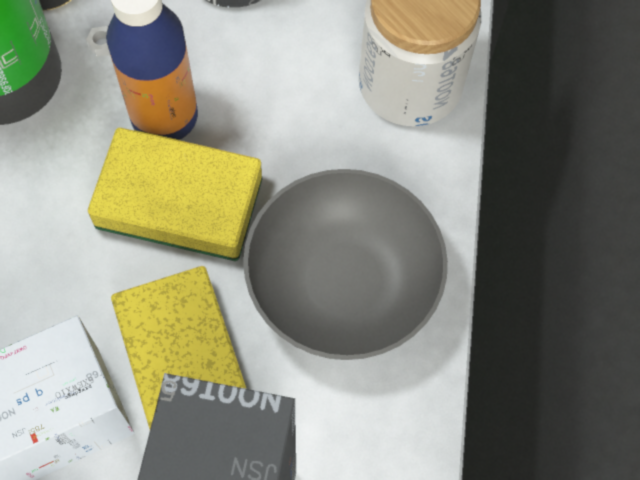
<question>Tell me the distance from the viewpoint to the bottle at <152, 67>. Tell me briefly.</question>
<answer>Maybe 69.3 centimeters.</answer>
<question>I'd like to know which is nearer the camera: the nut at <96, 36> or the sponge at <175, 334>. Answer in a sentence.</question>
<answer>The closer one is the sponge.</answer>
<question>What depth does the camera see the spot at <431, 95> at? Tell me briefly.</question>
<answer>75.3 centimeters or so.</answer>
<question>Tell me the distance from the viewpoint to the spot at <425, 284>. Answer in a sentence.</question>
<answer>I'd say 73.2 centimeters.</answer>
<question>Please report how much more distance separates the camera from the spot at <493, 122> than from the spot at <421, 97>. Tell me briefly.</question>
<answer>Around 60.3 centimeters deeper.</answer>
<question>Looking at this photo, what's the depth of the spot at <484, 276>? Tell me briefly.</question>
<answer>Roughly 127.3 centimeters.</answer>
